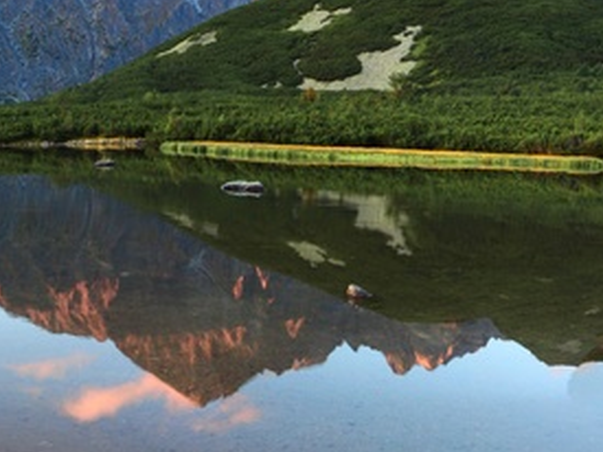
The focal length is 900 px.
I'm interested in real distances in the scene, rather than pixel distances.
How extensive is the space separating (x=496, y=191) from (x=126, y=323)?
48.0 m

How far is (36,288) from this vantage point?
33226 mm

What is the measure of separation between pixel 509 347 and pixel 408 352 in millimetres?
2813

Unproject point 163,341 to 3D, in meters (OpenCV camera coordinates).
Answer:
(-3.63, 3.18, 24.95)

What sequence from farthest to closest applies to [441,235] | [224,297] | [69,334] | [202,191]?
[202,191] → [441,235] → [224,297] → [69,334]

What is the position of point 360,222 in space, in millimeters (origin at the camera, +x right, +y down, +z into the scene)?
(3560, -105, 51868)

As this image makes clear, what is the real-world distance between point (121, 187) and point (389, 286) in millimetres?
45539

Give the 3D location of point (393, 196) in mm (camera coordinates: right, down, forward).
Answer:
(7039, -2097, 66989)

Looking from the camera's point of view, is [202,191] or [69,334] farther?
[202,191]

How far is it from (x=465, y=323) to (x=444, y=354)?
3598 mm

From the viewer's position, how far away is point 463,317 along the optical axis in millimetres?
27545

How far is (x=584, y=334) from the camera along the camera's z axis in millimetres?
24941

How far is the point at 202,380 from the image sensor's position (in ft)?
69.5

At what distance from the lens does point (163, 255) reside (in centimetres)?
4019

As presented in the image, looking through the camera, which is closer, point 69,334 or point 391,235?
point 69,334

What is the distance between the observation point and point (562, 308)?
28558 mm

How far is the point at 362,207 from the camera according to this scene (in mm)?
59807

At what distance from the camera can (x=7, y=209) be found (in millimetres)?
59885

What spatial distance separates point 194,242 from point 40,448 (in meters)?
27.5

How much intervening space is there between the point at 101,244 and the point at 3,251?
165 inches

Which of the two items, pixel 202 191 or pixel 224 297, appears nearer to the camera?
pixel 224 297

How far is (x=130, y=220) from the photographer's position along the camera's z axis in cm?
5320

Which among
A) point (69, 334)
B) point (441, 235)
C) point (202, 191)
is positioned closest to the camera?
point (69, 334)
